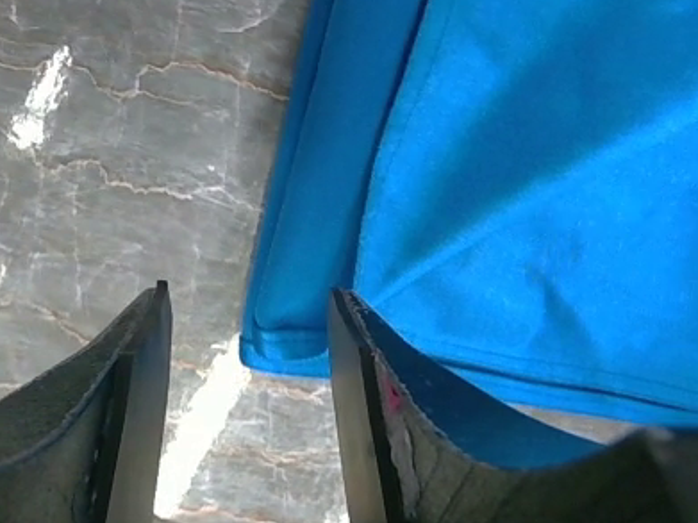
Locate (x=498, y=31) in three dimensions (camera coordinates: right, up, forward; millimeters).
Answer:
(35, 54, 164)

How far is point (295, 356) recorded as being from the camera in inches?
8.02

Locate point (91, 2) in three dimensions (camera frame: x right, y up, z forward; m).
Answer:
(-0.060, 0.061, 0.155)

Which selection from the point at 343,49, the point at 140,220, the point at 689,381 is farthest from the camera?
the point at 689,381

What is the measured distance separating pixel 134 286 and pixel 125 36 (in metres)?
0.073

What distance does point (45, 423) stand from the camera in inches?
3.08

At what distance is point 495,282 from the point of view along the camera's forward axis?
20.3 cm

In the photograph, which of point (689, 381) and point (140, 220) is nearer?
point (140, 220)

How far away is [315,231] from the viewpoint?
186 mm

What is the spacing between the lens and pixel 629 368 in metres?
0.224

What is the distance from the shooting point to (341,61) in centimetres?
16.4

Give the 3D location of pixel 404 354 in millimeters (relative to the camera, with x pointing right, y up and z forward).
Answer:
(8, -14, 109)

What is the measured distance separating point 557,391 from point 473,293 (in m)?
0.047

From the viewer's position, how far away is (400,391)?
9.4 cm

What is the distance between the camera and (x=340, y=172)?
18.0cm

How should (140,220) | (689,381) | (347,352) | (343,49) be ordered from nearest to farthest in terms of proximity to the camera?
(347,352) < (343,49) < (140,220) < (689,381)

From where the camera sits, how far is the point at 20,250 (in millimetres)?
188

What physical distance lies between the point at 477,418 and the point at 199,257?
0.124m

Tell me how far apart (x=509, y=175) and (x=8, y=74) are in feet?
0.422

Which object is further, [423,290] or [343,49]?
[423,290]

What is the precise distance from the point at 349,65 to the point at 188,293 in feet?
0.267

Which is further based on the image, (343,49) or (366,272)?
(366,272)

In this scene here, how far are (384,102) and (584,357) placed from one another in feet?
0.339
